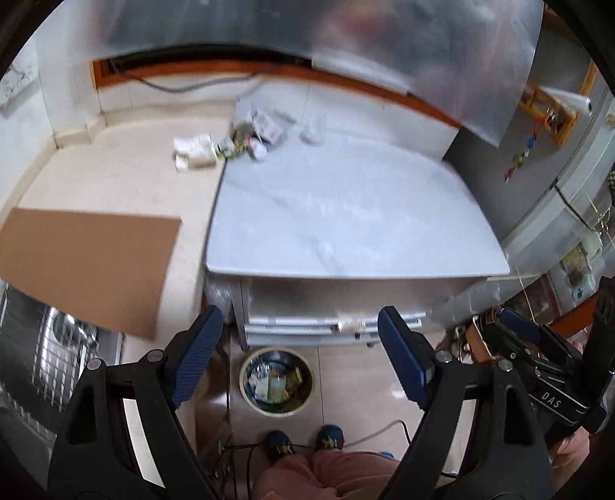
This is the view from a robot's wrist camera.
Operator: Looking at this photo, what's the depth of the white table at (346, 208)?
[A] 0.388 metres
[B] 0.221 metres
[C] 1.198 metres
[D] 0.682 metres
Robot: A
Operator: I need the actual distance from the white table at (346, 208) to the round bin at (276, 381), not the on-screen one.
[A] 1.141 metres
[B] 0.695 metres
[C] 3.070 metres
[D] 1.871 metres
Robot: B
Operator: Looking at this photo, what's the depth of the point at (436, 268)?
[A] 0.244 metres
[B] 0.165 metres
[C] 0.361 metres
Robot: C
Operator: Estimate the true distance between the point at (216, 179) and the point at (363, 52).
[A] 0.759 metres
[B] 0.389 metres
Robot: B
